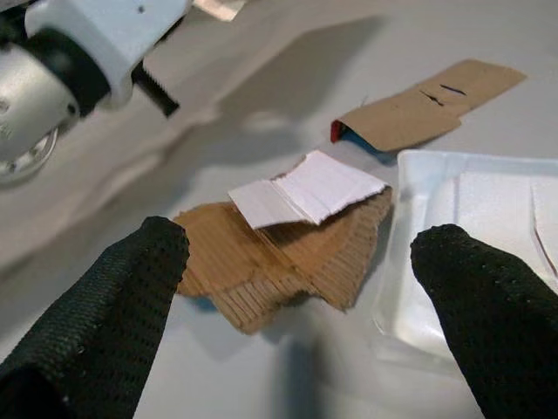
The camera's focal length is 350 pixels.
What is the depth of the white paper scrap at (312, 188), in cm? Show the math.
Physical size ~ 6.2 cm
Edge pixels: (247, 220), (356, 168)
Size in pixels = sqrt((356 - 247)**2 + (220 - 168)**2) = 121 px
Distance = focal length * physical size / size in pixels = 350 * 6.2 / 121 = 17.9 cm
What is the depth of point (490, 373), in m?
0.069
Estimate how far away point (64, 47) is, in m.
0.166
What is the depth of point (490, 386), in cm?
6.9
